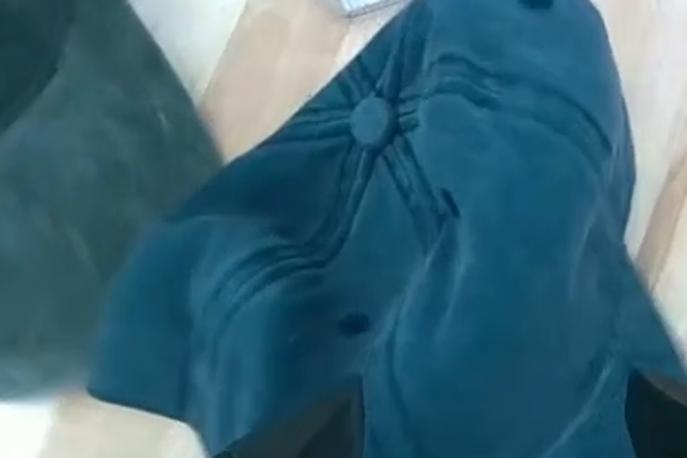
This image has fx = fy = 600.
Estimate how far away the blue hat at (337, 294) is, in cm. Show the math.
Physical size ≈ 17.4 cm
Opposite edges: (113, 303), (642, 282)
Size in the image = sqrt((642 - 113)^2 + (303 - 282)^2) = 529 px
Distance from the camera = focal length * physical size / size in the image = 600 * 17.4 / 529 = 19.7 cm
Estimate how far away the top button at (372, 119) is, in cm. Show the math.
Physical size ≈ 1.6 cm
Opposite edges: (372, 98), (372, 147)
Size in the image = 147 - 98 = 49 px
Distance from the camera = focal length * physical size / size in the image = 600 * 1.6 / 49 = 19.6 cm
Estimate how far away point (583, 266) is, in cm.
16.0
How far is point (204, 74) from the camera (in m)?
0.248
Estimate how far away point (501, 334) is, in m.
0.144
